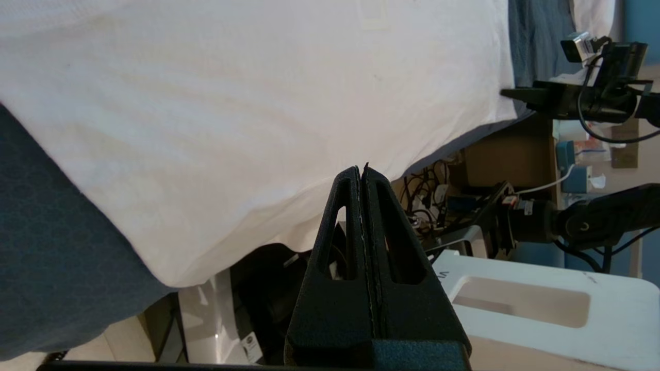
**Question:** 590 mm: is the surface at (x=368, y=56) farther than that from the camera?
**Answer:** no

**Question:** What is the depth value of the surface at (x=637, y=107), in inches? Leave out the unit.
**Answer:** 18.7

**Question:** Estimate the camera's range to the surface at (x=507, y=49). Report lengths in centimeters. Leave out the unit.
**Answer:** 54.8

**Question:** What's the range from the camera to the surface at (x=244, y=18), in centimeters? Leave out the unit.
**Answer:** 19.7

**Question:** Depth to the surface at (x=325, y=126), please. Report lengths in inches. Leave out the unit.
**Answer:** 10.2

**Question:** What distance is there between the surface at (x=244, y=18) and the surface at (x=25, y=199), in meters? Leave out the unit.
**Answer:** 0.143

